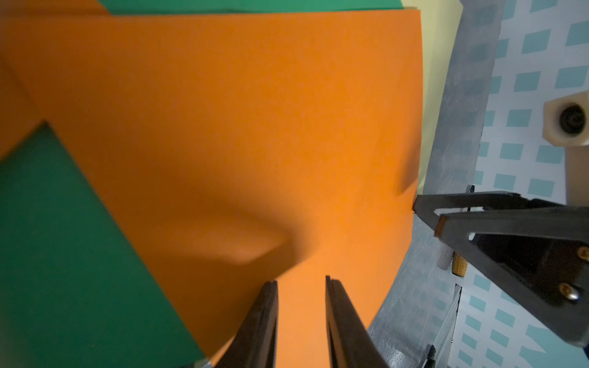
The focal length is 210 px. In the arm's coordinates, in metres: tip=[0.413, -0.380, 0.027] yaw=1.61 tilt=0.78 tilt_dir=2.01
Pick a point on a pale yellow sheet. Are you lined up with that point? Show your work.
Pale yellow sheet: pixel (440, 12)
Spot straight below the gripper: (285, 284)
Error right in the picture: about 0.151 m
Error up in the picture: about 0.158 m
Picture right, in the arm's axes = (cos(yaw), sin(yaw)) = (cos(1.61), sin(1.61)) = (-0.039, 0.999)
Picture up, in the arm's axes = (-sin(yaw), cos(yaw)) = (-0.999, -0.039)
Move = error right * picture right + error up * picture up = 0.151 * (-0.039, 0.999) + 0.158 * (-0.999, -0.039) = (-0.164, 0.145) m
New position = tip + move = (0.413, -0.380) + (-0.164, 0.145) = (0.249, -0.235) m
Length of the move = sqrt((-0.164)^2 + 0.145^2) = 0.219 m
Lined up (within 0.02 m)? 0.219 >= 0.02, so no
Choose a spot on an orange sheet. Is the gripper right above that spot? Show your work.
Orange sheet: pixel (238, 128)
Spot straight below the gripper: (285, 284)
Error right in the picture: about -0.022 m
Error up in the picture: about 0.070 m
Picture right, in the arm's axes = (cos(yaw), sin(yaw)) = (cos(1.61), sin(1.61)) = (-0.039, 0.999)
Picture up, in the arm's axes = (-sin(yaw), cos(yaw)) = (-0.999, -0.039)
Move = error right * picture right + error up * picture up = -0.022 * (-0.039, 0.999) + 0.070 * (-0.999, -0.039) = (-0.069, -0.025) m
New position = tip + move = (0.413, -0.380) + (-0.069, -0.025) = (0.344, -0.405) m
Length of the move = sqrt((-0.069)^2 + (-0.025)^2) = 0.073 m
Lined up (within 0.02 m)? 0.073 >= 0.02, so no
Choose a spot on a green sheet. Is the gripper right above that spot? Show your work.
Green sheet: pixel (89, 312)
Spot straight below the gripper: (285, 284)
Error right in the picture: about -0.066 m
Error up in the picture: about 0.025 m, after correcting for the viewing angle (in raw pixels, the point is below the landing spot)
Picture right, in the arm's axes = (cos(yaw), sin(yaw)) = (cos(1.61), sin(1.61)) = (-0.039, 0.999)
Picture up, in the arm's axes = (-sin(yaw), cos(yaw)) = (-0.999, -0.039)
Move = error right * picture right + error up * picture up = -0.066 * (-0.039, 0.999) + 0.025 * (-0.999, -0.039) = (-0.022, -0.067) m
New position = tip + move = (0.413, -0.380) + (-0.022, -0.067) = (0.391, -0.447) m
Length of the move = sqrt((-0.022)^2 + (-0.067)^2) = 0.071 m
Lined up (within 0.02 m)? 0.071 >= 0.02, so no
